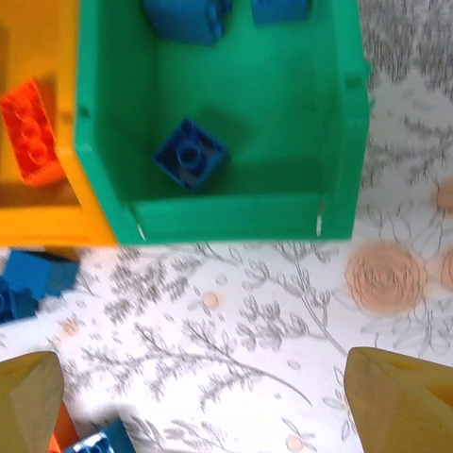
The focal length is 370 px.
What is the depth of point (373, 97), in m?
0.208
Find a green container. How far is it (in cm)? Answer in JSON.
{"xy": [276, 92], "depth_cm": 22.0}
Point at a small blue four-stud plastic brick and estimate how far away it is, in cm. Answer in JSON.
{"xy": [191, 156], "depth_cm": 20.8}
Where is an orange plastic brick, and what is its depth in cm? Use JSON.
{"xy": [29, 127], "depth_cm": 23.8}
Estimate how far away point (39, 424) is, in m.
0.082
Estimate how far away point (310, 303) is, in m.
0.205
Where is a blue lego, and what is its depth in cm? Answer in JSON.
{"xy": [189, 21], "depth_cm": 21.3}
